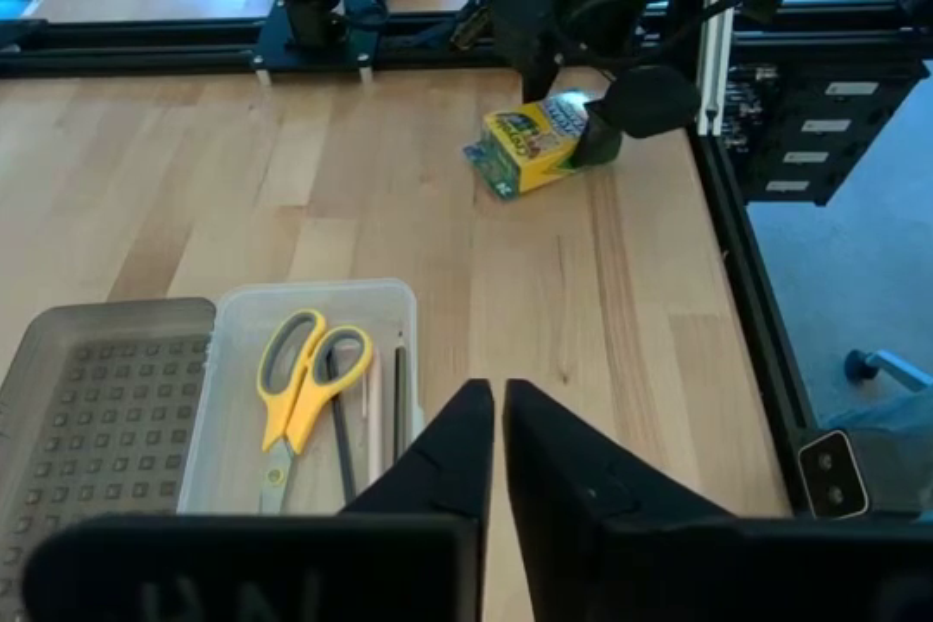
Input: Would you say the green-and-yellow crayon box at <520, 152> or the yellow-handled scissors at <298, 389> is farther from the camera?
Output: the green-and-yellow crayon box
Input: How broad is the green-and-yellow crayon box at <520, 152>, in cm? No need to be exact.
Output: about 10 centimeters
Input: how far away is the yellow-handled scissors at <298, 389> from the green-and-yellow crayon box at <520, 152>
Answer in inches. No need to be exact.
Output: about 10 inches
